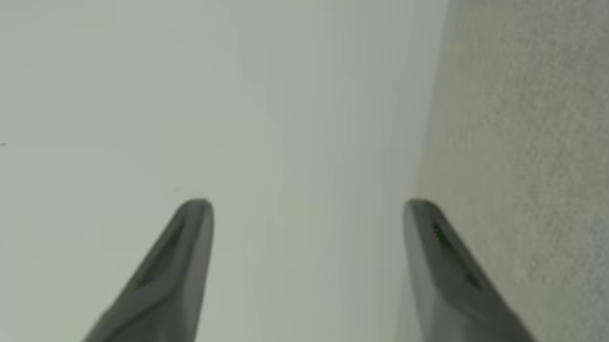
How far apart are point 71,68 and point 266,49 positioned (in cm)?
22.8

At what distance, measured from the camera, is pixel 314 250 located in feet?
2.604

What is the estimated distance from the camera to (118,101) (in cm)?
64.1

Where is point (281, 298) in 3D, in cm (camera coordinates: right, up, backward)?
(-3.8, -20.7, -85.1)

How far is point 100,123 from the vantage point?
658mm

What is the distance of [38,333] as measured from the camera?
868 millimetres

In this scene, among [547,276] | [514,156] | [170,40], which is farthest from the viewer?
[170,40]

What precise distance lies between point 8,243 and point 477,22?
721 millimetres

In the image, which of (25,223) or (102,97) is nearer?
(102,97)

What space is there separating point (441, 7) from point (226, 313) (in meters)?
0.577

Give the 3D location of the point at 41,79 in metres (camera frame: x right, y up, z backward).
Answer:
(-0.310, 0.108, -0.621)

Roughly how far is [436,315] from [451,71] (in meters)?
0.312

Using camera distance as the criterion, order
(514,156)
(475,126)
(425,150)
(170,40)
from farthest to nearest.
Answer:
(170,40)
(425,150)
(475,126)
(514,156)

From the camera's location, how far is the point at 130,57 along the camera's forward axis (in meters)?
0.610

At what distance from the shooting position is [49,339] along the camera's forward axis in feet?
2.882

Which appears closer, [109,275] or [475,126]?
[475,126]

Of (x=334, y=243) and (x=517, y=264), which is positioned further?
(x=334, y=243)

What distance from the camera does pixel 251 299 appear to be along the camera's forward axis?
2.786ft

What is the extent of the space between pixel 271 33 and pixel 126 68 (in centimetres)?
17.4

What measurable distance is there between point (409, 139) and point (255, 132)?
199 millimetres

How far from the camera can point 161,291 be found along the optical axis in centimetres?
8.5

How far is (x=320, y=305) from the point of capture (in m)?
0.862

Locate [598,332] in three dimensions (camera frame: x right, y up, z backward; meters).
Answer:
(0.113, -0.062, -0.198)
